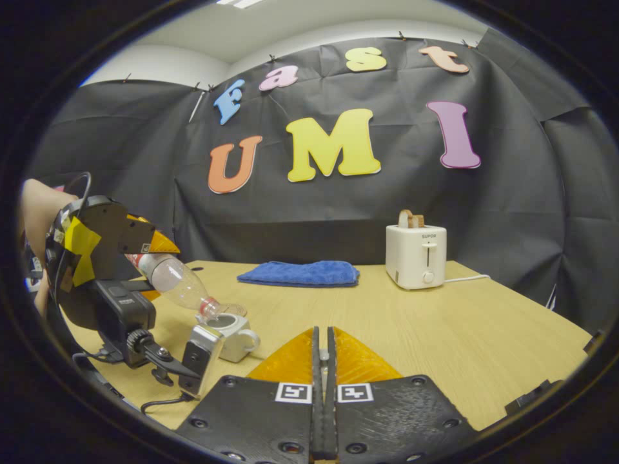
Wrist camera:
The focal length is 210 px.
[INFO] point <222, 185> z distance from camera: 92.7 cm
[INFO] nearer the camera, point <436, 178> or point <265, 123>: Point <436, 178>
[INFO] point <222, 185> / point <294, 174> distance: 39.6 cm
[INFO] camera-to-point <460, 294> distance: 35.5 cm
[INFO] point <367, 245> range from camera: 69.3 cm
[INFO] point <308, 179> z distance from camera: 75.8 cm
